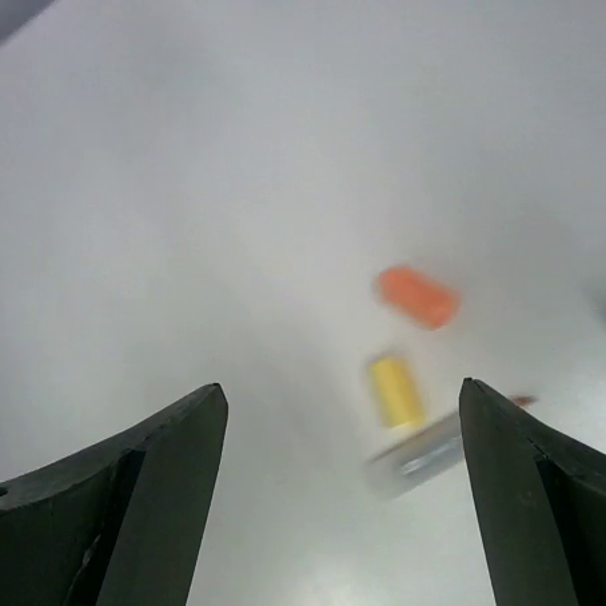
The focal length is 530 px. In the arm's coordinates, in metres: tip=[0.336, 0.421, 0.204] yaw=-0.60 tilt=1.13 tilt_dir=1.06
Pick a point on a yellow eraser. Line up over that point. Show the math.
Yellow eraser: pixel (394, 386)
Spot straight below the gripper: (407, 423)
Error right in the image ≈ -0.007 m
Error up in the image ≈ 0.021 m
Image right, in the arm's axes = (cos(yaw), sin(yaw)) = (cos(-0.60), sin(-0.60)) = (0.825, -0.565)
Image up, in the arm's axes = (-sin(yaw), cos(yaw)) = (0.565, 0.825)
Move = error right × image right + error up × image up = -0.007 × (0.825, -0.565) + 0.021 × (0.565, 0.825) = (0.006, 0.021) m
Target = tip + move = (0.336, 0.421) + (0.006, 0.021) = (0.342, 0.442) m
Distance to move = √(0.006² + 0.021²) = 0.022 m
Lined up before the move (within 0.02 m)? 0.022 ≥ 0.02, so no
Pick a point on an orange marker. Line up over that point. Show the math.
Orange marker: pixel (413, 292)
Spot straight below the gripper: (407, 423)
Error right in the image ≈ 0.006 m
Error up in the image ≈ 0.076 m
Image right, in the arm's axes = (cos(yaw), sin(yaw)) = (cos(-0.60), sin(-0.60)) = (0.825, -0.565)
Image up, in the arm's axes = (-sin(yaw), cos(yaw)) = (0.565, 0.825)
Move = error right × image right + error up × image up = 0.006 × (0.825, -0.565) + 0.076 × (0.565, 0.825) = (0.048, 0.059) m
Target = tip + move = (0.336, 0.421) + (0.048, 0.059) = (0.384, 0.480) m
Distance to move = √(0.048² + 0.059²) = 0.076 m
Lined up before the move (within 0.02 m)? 0.076 ≥ 0.02, so no
